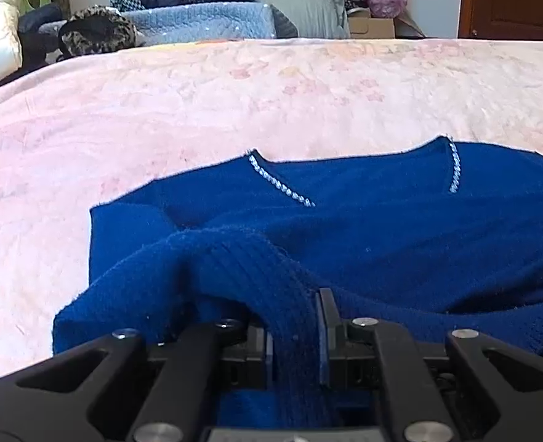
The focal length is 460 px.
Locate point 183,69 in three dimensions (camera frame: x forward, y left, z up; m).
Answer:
(0.638, 0.131, 0.219)

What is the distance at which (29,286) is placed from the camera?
1.012 ft

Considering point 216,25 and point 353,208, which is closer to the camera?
point 353,208

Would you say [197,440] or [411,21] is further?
[411,21]

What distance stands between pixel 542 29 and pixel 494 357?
8.947 ft

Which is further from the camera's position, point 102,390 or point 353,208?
point 353,208

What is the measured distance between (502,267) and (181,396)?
26.7cm

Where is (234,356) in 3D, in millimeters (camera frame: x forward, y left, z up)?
(97, 8, -29)

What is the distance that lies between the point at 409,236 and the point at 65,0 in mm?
2758

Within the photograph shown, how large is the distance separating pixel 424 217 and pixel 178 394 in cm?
28.8

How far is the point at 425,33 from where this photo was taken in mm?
2277

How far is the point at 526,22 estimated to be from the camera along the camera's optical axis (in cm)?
210.0

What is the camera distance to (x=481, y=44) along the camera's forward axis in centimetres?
67.2

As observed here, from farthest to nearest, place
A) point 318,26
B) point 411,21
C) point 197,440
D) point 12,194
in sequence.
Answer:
point 411,21
point 318,26
point 12,194
point 197,440

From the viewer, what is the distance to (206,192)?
1.259 feet

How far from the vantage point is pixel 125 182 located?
41.0cm

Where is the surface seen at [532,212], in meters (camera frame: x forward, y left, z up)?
(0.324, -0.206, 0.004)

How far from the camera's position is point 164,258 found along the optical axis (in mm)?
125

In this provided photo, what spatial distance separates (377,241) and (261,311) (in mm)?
216

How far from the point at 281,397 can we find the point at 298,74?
54.5 centimetres

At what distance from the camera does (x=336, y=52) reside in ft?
2.18

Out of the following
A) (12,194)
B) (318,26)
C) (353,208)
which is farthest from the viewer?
(318,26)

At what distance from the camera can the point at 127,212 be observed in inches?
13.25
